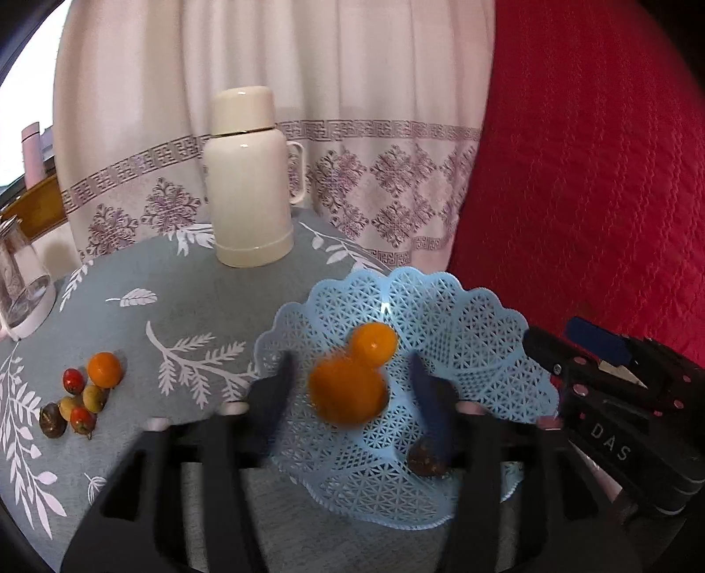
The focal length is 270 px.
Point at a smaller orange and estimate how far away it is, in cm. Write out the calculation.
Location: (375, 341)
Edges: (352, 332), (395, 352)
Span in pixels = √((395 - 352)² + (352 - 332)²) = 47 px
True span ≈ 4.0 cm
Distance = focal length × true span / span in pixels = 270 × 4.0 / 47 = 23.0 cm
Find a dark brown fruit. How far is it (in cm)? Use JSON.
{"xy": [425, 461], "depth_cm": 13.8}
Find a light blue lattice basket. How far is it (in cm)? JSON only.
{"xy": [466, 318], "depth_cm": 23.3}
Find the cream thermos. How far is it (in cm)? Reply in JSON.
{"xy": [248, 180], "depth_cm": 30.4}
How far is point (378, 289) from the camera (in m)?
0.256
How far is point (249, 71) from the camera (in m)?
0.395
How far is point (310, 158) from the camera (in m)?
0.577
